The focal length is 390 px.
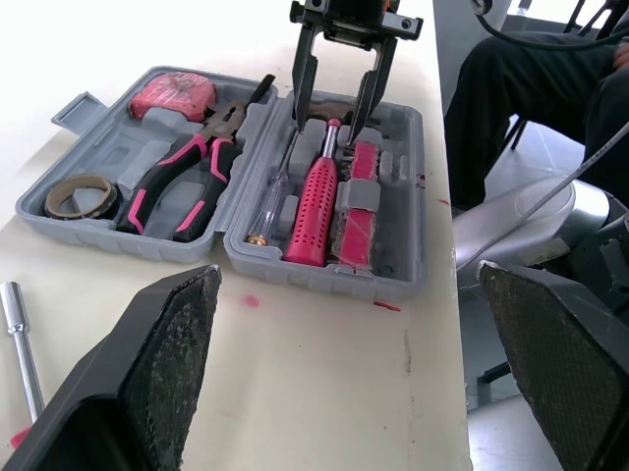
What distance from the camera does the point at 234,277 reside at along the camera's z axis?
22.9 cm

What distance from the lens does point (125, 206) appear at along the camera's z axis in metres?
0.241

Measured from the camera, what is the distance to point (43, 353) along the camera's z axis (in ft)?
0.617

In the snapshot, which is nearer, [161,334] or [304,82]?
[161,334]

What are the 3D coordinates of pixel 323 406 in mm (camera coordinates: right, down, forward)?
(3, 82, 187)

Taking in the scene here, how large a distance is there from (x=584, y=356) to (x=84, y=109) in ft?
1.082

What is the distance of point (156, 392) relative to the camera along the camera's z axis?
0.063 metres

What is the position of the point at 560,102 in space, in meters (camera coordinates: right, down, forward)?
(0.555, -0.312, 0.868)

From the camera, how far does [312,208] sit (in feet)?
0.813

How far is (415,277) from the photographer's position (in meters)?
0.222

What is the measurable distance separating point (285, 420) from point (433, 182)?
0.210 metres

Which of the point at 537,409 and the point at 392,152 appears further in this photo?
the point at 392,152

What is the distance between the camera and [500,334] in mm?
95

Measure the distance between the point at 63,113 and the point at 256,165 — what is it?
0.470 feet

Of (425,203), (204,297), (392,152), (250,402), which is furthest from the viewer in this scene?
(392,152)

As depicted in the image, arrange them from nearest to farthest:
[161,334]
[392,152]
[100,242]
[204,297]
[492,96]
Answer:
[161,334] < [204,297] < [100,242] < [392,152] < [492,96]

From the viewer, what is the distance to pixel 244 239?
22.6 cm

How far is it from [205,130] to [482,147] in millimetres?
844

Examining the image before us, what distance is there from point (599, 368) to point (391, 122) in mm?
299

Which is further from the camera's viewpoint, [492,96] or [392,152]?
[492,96]

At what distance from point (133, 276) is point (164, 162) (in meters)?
0.084

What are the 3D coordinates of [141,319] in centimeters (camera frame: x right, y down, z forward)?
(-3.1, 1.4, 6.6)

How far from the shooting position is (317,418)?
0.183 metres
